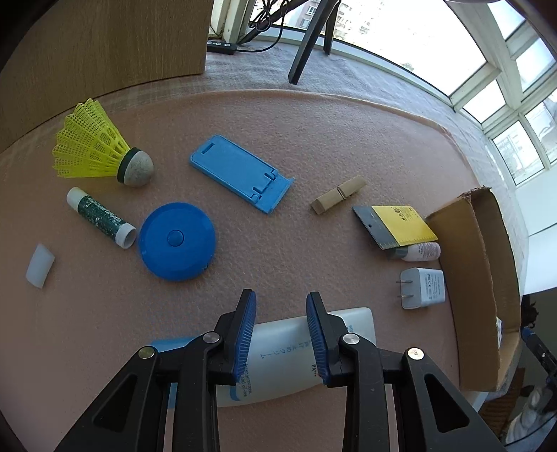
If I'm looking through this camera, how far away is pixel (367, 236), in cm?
Depth: 18 centimetres.
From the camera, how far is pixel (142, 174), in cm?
12 centimetres.
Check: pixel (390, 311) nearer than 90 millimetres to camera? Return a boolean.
false
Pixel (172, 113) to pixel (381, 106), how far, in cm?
approx 30 centimetres
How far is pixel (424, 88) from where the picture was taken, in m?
About 0.48 metres from the camera.
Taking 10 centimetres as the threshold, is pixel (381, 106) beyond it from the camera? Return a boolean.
true
